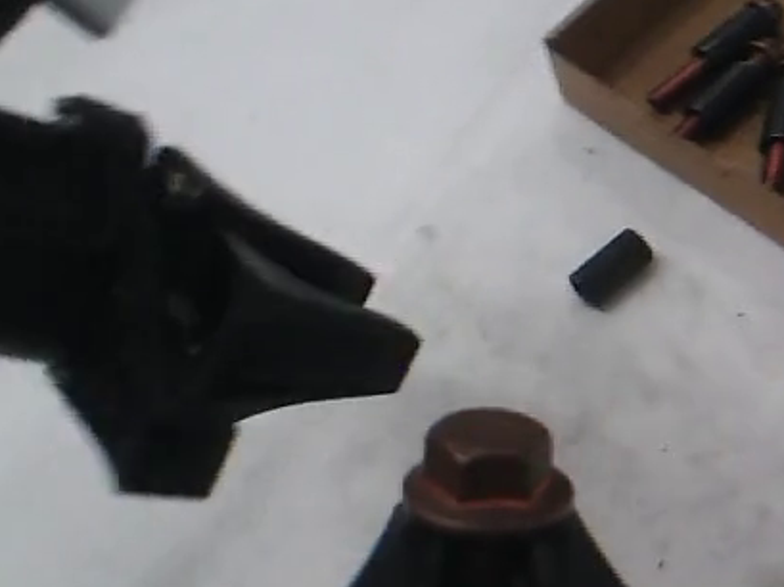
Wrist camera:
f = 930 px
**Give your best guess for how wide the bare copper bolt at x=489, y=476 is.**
0.7 in

